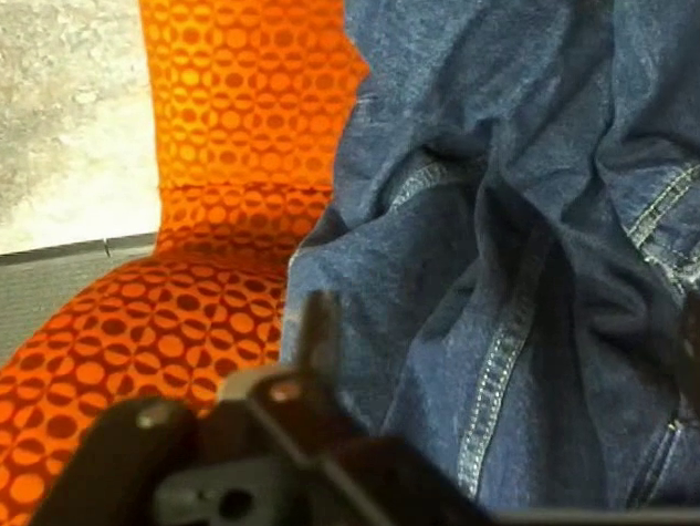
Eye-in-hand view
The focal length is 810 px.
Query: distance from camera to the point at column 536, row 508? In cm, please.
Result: 30.2cm
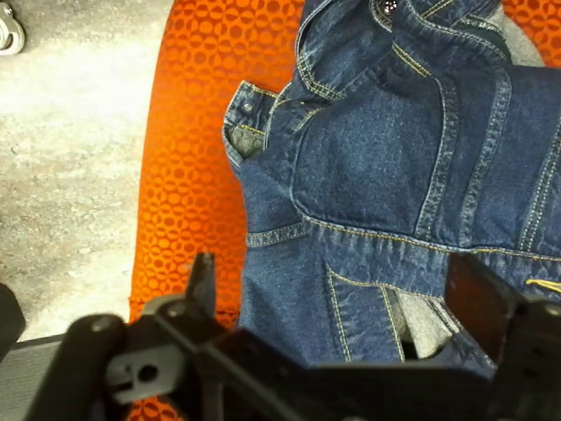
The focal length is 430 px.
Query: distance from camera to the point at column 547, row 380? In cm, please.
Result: 8.7cm
